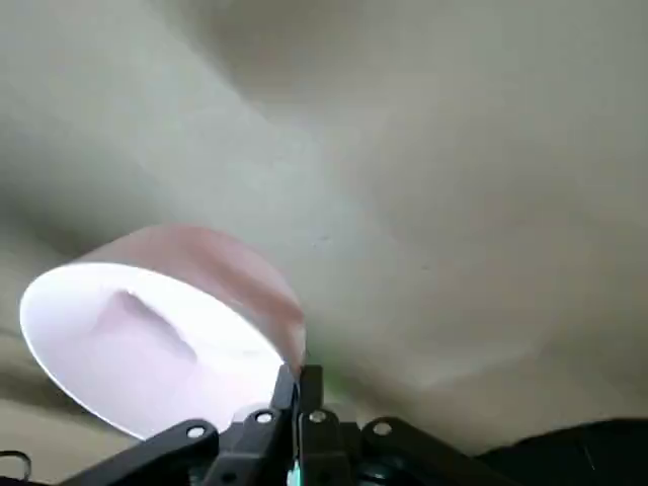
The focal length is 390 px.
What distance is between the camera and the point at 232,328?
0.663ft

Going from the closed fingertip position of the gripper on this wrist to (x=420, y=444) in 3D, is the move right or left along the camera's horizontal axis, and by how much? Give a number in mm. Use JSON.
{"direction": "right", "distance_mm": 32}

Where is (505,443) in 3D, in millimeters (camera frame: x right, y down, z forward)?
(341, 377, 736)

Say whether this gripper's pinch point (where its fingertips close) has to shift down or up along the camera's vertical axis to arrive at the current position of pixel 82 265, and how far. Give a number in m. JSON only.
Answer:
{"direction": "up", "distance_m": 0.048}

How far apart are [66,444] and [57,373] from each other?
0.845 meters

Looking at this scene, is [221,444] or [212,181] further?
[212,181]

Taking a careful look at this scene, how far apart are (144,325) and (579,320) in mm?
448

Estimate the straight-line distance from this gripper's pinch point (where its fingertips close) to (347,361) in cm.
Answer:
37.6

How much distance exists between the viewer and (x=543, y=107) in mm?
259

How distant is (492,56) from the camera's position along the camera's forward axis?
0.776 feet

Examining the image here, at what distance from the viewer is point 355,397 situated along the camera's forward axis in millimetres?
594

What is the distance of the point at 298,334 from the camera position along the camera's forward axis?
0.158 m

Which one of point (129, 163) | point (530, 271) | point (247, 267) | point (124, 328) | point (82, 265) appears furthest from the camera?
point (530, 271)

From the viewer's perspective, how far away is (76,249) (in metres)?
0.371

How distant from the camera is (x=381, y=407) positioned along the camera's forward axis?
2.036 feet

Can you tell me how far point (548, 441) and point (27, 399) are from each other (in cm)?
91.1

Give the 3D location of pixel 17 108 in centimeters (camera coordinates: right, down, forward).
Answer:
(-21.2, -9.4, 26.8)

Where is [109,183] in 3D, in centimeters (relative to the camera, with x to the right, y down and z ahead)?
(-17.3, -4.9, 31.3)

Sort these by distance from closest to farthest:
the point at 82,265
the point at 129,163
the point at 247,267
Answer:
the point at 82,265, the point at 247,267, the point at 129,163

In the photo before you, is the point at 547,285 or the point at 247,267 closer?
the point at 247,267

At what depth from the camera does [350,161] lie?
293 mm

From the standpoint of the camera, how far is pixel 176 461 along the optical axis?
0.307ft

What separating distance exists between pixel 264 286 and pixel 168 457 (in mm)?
72

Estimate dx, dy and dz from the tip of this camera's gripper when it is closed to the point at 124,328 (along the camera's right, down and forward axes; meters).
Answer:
(-0.092, -0.013, 0.038)

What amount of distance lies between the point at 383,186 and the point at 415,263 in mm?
99

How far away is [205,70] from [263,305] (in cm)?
17.5

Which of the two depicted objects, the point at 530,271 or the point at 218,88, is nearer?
the point at 218,88
